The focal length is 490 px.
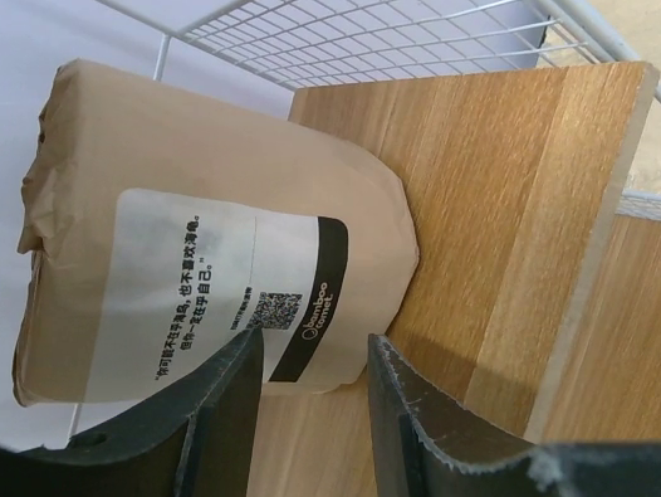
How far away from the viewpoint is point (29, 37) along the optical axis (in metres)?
0.29

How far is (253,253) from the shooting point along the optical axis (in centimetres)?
13.7

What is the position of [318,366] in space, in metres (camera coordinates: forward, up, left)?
(0.166, -0.040, 0.004)

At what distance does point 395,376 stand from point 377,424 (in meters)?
0.01

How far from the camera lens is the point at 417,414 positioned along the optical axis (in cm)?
8.3

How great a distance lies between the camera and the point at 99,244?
11.6cm

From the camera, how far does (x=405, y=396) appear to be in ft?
0.30

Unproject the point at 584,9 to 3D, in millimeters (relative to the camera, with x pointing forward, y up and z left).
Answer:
(117, 58, -62)

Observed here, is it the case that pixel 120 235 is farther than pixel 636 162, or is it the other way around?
pixel 636 162

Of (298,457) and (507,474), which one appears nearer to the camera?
(507,474)

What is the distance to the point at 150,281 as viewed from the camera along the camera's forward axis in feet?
0.41

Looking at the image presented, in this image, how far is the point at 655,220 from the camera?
33.2 cm

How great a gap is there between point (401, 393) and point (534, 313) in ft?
0.20

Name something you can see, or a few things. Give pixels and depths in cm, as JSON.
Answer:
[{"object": "shelf", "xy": [522, 206], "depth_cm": 14.5}, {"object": "tan roll", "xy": [207, 232], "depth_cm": 13.1}]

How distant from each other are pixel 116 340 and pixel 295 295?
0.163 ft

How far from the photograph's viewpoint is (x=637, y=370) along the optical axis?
1.054ft

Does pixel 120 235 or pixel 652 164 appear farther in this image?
pixel 652 164

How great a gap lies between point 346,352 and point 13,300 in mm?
243
